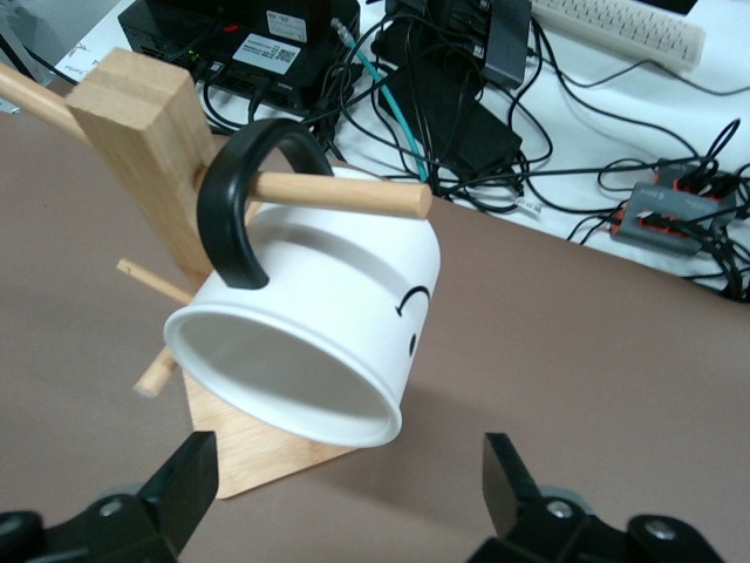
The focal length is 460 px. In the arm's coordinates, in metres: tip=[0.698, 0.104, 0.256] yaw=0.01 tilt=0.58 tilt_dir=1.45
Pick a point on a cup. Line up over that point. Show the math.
Cup: pixel (318, 341)
Where the gripper would land: (346, 496)
Error right in the image ~ -0.011 m
Error up in the image ~ 0.030 m
Image right, in the arm's axes = (cos(yaw), sin(yaw)) = (cos(0.01), sin(0.01)) = (1.000, 0.010)
Image up, in the arm's axes = (-sin(yaw), cos(yaw)) = (-0.010, 1.000)
Move = error right * image right + error up * image up = -0.011 * (1.000, 0.010) + 0.030 * (-0.010, 1.000) = (-0.011, 0.030) m
Goal = tip + move = (0.698, 0.104) + (-0.011, 0.030) = (0.687, 0.134) m
Distance to move = sqrt((-0.011)**2 + 0.030**2) = 0.032 m
Lined up before the move (within 0.02 m)? 0.032 >= 0.02, so no
